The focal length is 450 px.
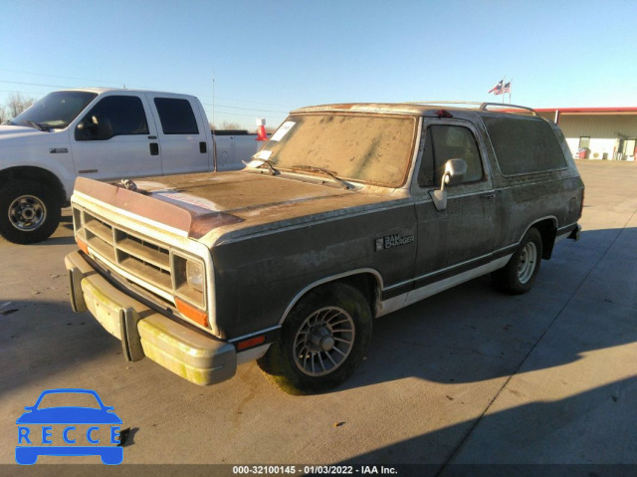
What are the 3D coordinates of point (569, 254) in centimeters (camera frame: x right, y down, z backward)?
(380, 24, -684)

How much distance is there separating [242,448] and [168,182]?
2.18 m

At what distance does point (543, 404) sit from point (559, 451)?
1.56 feet

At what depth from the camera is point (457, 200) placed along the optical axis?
3.68 m

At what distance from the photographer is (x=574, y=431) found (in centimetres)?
279

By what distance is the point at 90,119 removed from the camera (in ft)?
20.7

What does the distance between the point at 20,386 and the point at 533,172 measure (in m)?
4.85

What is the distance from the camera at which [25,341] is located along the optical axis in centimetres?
364

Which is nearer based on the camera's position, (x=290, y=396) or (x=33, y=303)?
(x=290, y=396)

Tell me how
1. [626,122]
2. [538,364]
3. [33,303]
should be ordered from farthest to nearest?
[626,122], [33,303], [538,364]

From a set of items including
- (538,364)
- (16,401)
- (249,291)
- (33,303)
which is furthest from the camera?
(33,303)

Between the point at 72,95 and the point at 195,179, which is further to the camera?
the point at 72,95

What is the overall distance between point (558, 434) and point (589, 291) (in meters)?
3.01

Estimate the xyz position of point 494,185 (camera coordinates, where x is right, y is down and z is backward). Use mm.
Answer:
(1596, -479, -4105)

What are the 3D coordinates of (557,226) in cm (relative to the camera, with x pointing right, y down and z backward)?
(272, -14, -513)

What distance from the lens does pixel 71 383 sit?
3.10 metres

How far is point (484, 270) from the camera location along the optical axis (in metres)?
4.22

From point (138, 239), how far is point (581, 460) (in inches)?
116

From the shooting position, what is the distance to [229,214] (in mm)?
2654

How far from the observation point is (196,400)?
118 inches

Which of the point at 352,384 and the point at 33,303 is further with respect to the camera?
the point at 33,303

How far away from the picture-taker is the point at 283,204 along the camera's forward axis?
9.62 feet

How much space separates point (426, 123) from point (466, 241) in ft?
3.40
